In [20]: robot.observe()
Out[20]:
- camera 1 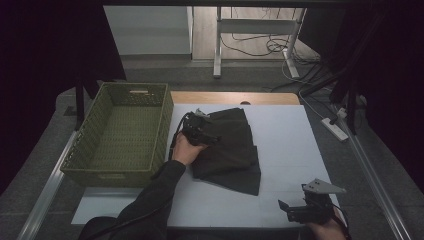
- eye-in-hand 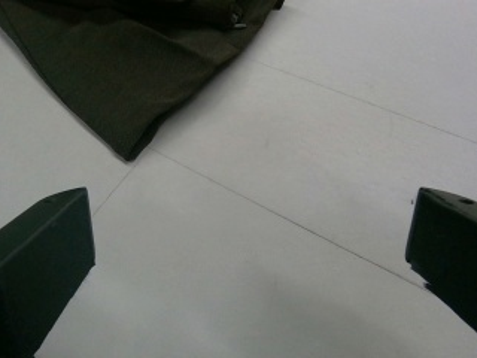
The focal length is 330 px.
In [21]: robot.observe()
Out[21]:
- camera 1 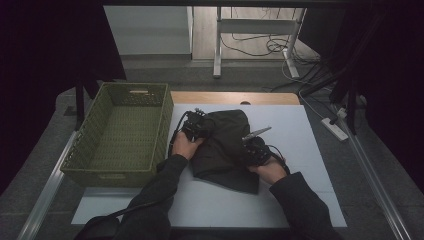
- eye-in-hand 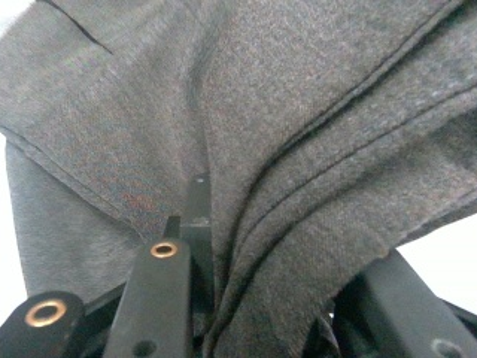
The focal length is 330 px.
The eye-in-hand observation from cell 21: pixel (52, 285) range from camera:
105 mm
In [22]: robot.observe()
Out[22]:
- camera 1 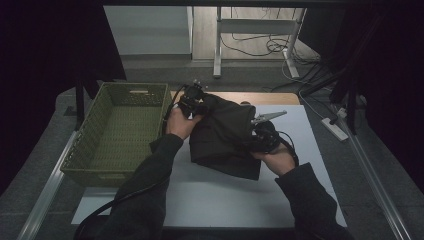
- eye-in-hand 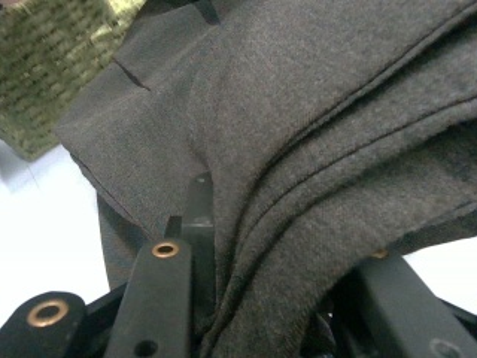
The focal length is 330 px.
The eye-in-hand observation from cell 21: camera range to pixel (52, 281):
106 mm
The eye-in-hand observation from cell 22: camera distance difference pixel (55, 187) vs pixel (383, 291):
229 mm
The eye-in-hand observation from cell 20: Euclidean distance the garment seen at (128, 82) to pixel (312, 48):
125 mm
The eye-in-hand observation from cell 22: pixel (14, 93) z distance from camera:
261 mm
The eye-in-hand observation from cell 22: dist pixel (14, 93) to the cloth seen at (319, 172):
292 mm
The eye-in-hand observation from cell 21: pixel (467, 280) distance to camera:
114 mm
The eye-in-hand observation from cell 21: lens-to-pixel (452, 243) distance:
114 mm
